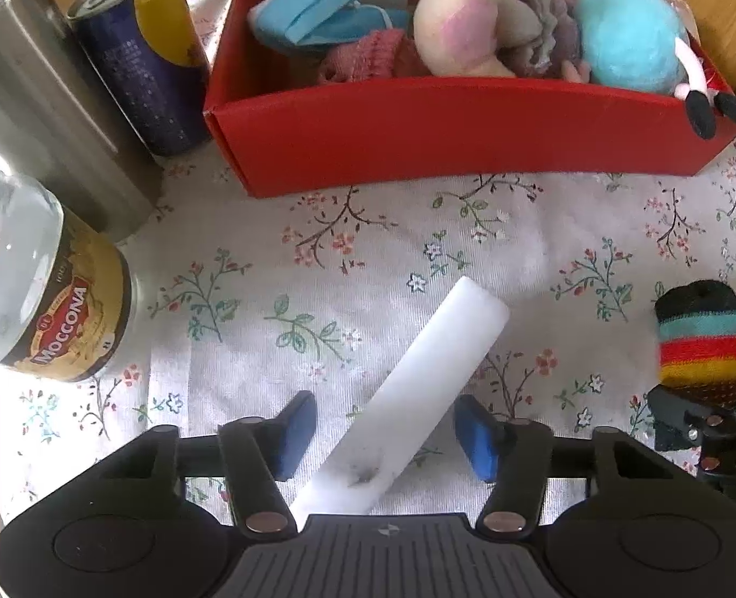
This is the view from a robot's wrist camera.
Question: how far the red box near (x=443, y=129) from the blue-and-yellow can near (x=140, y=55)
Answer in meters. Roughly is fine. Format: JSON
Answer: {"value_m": 0.14}

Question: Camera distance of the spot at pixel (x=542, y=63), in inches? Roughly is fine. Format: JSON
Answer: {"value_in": 6}

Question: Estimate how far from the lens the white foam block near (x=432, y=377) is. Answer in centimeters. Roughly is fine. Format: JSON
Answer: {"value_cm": 11}

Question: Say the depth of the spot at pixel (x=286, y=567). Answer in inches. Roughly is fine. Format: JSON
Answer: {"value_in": 2}

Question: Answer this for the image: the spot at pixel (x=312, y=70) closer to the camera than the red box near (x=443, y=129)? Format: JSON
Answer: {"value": false}

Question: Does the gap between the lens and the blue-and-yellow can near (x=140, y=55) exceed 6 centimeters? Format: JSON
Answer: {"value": true}

